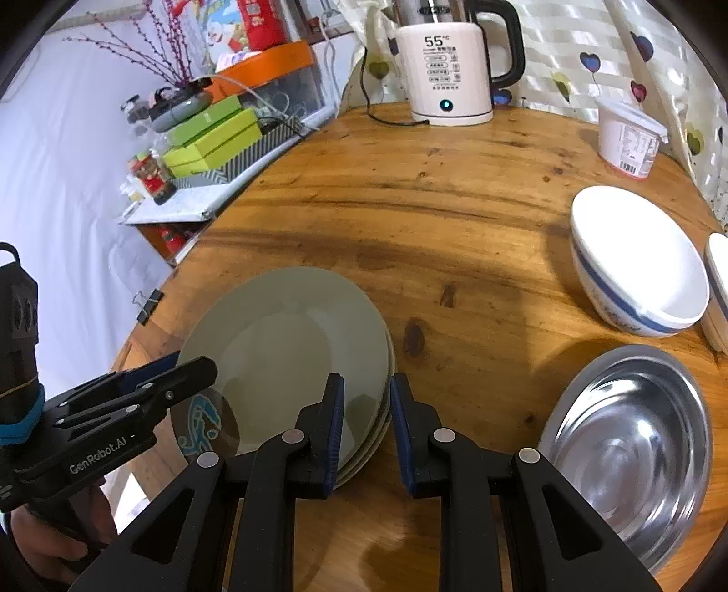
Point <354, 229> has a depth from the camera of 9.8 inches.
Point <431, 524> has a depth from the camera of 4.3 inches.
Point <280, 101> has a depth from the camera of 20.1 inches.
Point <407, 425> has a depth from the camera of 3.4 inches.
Point <209, 177> has a depth from the camera of 17.5 inches.
Point <568, 174> has a depth from the camera of 9.1 inches.
